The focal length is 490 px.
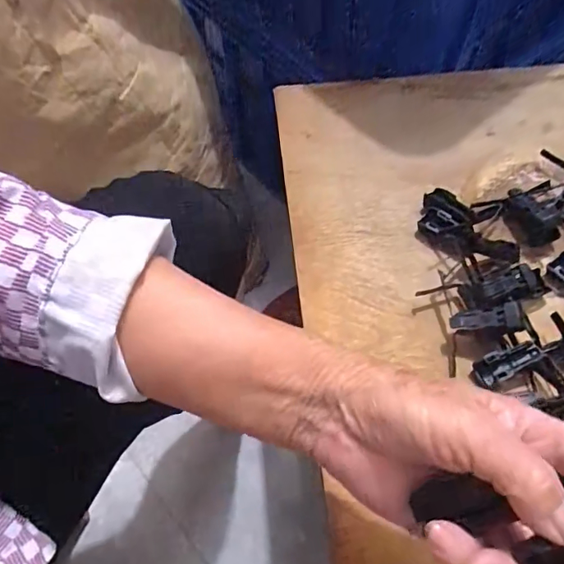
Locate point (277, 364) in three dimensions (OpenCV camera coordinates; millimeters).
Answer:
(-2, 40, 231)

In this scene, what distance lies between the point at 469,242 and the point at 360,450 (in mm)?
233

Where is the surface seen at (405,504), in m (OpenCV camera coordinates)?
(0.058, 0.105, 0.224)

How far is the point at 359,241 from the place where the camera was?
1.342ft

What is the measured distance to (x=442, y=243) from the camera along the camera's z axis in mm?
395

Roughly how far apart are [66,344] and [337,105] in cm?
34.0

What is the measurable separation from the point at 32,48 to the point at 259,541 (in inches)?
23.38

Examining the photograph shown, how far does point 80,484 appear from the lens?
0.418 metres

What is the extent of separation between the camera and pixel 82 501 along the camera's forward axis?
1.374 feet

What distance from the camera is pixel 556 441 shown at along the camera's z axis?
0.206 meters

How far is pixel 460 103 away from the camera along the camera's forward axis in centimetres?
46.8

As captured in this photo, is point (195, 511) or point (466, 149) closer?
point (466, 149)

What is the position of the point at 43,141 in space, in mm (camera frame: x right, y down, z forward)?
(-229, -134, 483)

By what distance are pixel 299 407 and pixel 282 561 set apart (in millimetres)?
479

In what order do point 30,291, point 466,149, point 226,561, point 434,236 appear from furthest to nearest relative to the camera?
point 226,561, point 466,149, point 434,236, point 30,291

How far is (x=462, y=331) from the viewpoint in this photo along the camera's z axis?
13.71 inches

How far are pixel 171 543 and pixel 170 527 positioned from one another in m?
0.020

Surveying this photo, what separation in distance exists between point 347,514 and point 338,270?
0.596 feet

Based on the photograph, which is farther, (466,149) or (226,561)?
(226,561)

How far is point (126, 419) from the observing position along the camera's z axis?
16.48 inches

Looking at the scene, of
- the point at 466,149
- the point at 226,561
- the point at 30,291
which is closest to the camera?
the point at 30,291

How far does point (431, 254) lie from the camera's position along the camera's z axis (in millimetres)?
396

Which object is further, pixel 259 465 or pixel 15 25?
pixel 259 465
